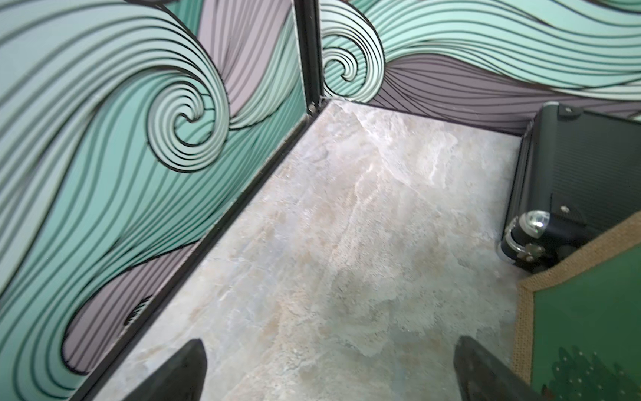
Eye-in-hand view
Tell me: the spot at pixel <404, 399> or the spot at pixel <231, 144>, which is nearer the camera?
the spot at pixel <404, 399>
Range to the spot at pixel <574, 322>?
164 mm
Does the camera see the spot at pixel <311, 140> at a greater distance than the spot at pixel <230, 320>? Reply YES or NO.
YES
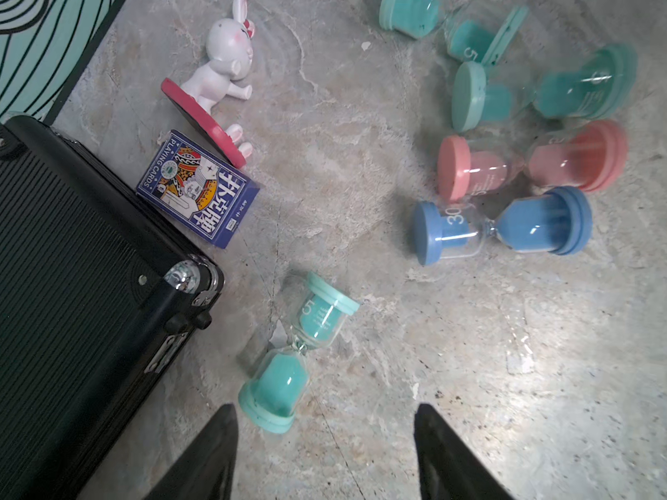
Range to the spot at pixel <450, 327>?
220 mm
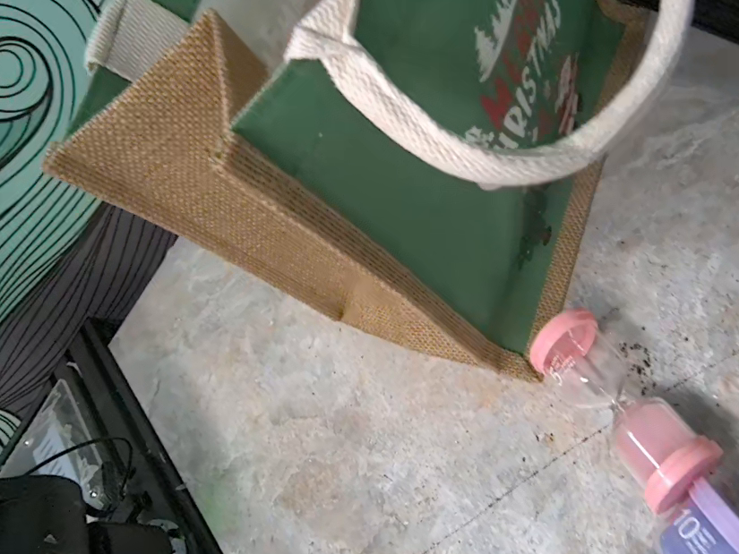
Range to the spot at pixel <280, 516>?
454 mm
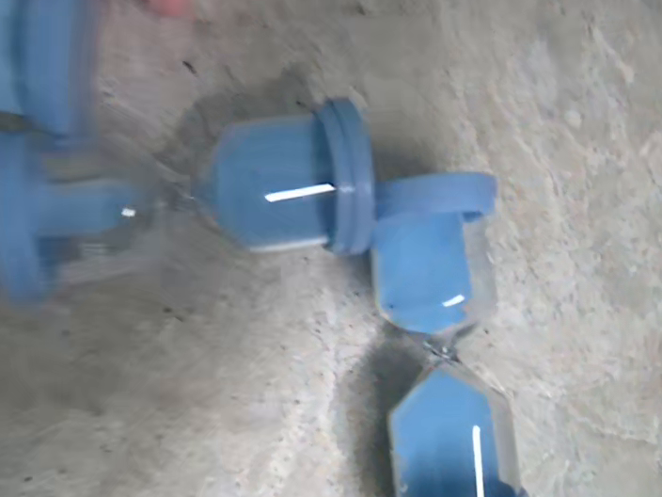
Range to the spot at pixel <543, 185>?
235 mm
